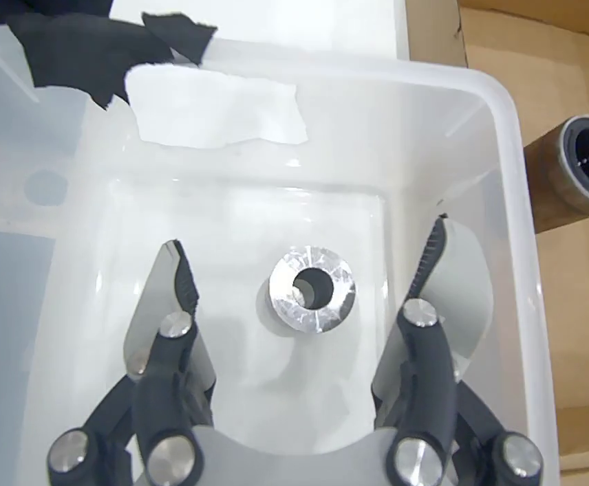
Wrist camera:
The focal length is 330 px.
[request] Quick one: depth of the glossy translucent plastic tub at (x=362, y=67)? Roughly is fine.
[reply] It's roughly 12 centimetres from the lens.
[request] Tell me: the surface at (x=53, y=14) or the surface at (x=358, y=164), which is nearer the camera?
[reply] The surface at (x=358, y=164) is closer.
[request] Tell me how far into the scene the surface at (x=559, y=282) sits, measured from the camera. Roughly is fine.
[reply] 21 centimetres from the camera.
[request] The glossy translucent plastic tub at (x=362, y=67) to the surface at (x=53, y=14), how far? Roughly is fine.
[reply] They're about 48 centimetres apart.
